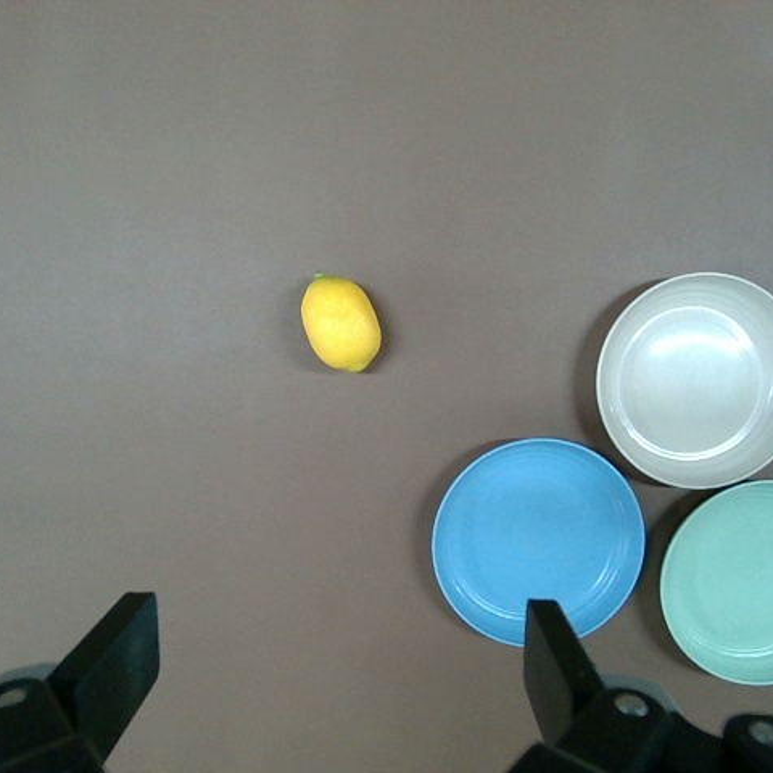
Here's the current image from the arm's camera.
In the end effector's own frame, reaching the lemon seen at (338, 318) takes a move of 3 centimeters to the left, 9 centimeters up and 37 centimeters forward.
